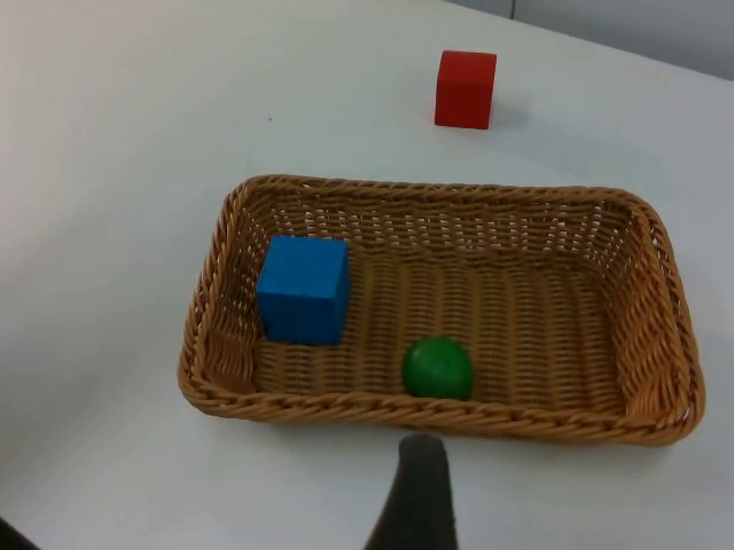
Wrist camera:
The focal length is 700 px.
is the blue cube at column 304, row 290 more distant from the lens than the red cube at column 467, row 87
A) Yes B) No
B)
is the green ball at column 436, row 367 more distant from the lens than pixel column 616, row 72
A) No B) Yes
A)
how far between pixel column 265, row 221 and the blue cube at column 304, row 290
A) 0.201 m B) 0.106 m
B)
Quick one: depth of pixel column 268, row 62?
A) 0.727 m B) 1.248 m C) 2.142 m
A)
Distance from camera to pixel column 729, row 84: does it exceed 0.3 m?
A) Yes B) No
A)
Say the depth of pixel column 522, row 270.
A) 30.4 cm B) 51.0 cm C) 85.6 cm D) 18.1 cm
B)
